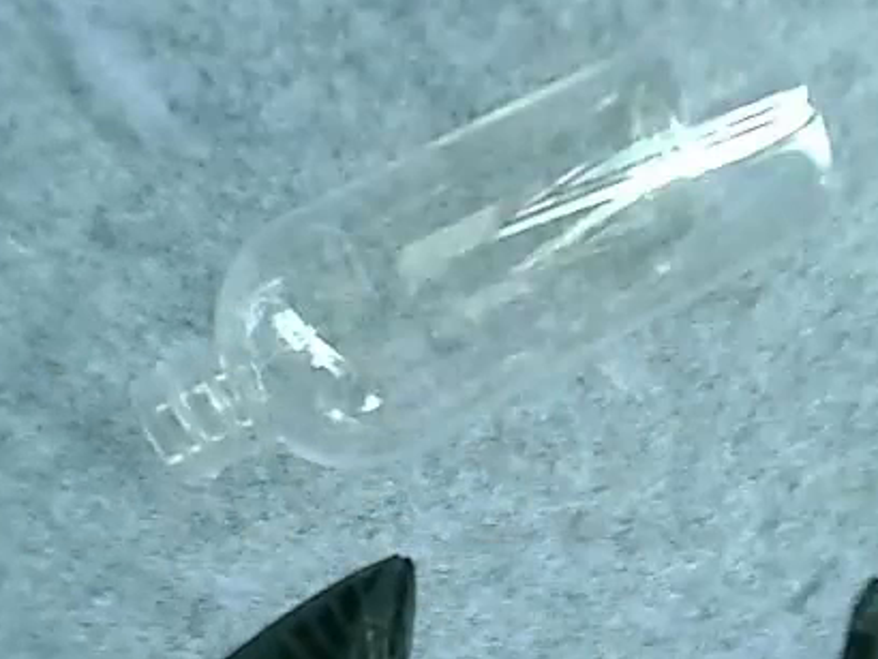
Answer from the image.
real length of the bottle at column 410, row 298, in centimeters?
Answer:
13.7
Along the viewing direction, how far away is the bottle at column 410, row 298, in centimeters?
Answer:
17.2
